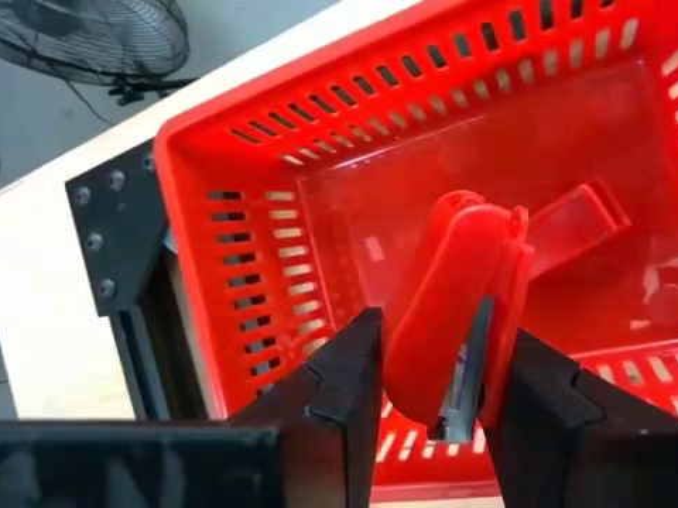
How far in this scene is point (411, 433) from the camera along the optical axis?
0.132 metres

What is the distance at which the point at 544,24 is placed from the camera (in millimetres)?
115

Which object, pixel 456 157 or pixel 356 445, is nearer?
pixel 356 445

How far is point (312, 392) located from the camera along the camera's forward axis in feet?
0.220

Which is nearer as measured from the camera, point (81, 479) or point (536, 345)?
point (81, 479)

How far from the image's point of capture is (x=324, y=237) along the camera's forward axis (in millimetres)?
179

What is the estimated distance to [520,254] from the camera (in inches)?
2.96

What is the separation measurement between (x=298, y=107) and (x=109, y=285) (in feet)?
0.387

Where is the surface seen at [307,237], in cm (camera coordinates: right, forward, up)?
(-1.2, 17.9, 0.6)

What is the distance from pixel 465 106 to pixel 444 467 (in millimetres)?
110

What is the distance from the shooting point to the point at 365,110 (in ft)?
0.467

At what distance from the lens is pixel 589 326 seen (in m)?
0.139

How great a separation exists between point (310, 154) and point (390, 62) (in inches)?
2.13

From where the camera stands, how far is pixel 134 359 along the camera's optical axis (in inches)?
7.98

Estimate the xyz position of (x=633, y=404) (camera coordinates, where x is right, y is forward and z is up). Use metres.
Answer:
(0.040, 0.058, -0.021)

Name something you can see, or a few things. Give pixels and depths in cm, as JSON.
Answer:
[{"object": "red stapler", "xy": [459, 318], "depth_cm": 7.8}]

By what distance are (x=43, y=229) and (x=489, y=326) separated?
0.805 feet

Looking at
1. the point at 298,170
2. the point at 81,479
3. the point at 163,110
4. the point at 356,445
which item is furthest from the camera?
the point at 163,110
